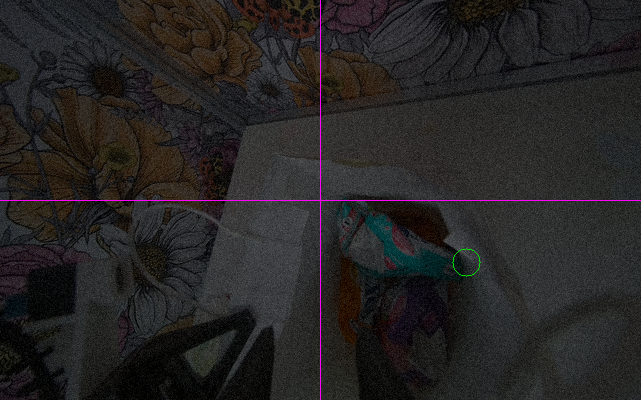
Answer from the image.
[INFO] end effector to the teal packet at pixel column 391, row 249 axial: 11.2 cm
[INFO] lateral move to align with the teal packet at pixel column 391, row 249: right: 7.6 cm
